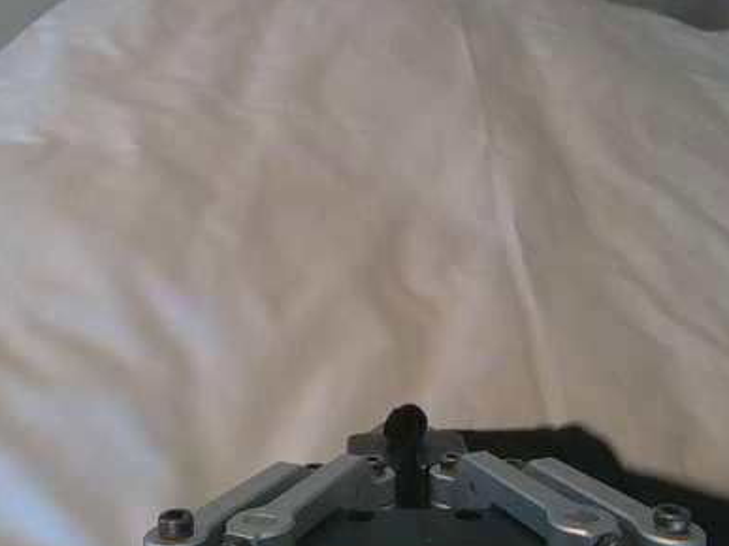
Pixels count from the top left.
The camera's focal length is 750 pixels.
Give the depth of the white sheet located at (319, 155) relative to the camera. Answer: 54.9 centimetres
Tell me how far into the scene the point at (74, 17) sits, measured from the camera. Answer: 68.3 centimetres
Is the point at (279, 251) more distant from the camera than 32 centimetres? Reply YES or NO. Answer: YES
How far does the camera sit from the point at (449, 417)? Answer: 37.1 centimetres
